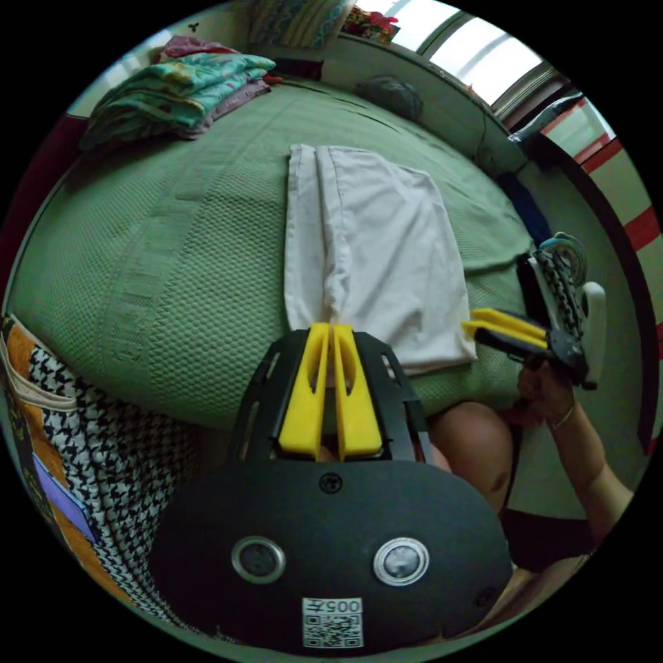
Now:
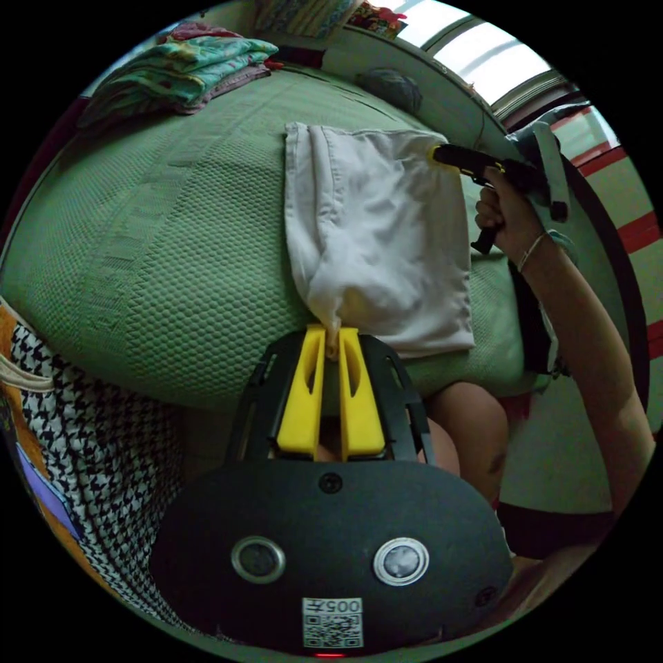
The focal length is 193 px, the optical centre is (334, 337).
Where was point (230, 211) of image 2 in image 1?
[238, 247]
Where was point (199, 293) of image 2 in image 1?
[214, 330]
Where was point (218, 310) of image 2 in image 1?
[232, 345]
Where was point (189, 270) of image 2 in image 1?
[204, 307]
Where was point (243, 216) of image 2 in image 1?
[250, 252]
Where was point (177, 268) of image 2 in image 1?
[192, 305]
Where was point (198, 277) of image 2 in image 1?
[213, 315]
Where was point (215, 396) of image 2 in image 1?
[231, 418]
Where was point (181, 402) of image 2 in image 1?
[201, 423]
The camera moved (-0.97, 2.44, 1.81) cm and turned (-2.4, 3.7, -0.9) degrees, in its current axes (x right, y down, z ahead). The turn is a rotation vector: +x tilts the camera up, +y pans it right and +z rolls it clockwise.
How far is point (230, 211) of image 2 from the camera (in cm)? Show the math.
Same point in image 1: (238, 247)
Lens distortion: too large to triangulate
Depth by eye ~ 18.1 cm
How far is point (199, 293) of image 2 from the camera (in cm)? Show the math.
Same point in image 1: (214, 330)
Lens distortion: too large to triangulate
Depth by eye ~ 15.8 cm
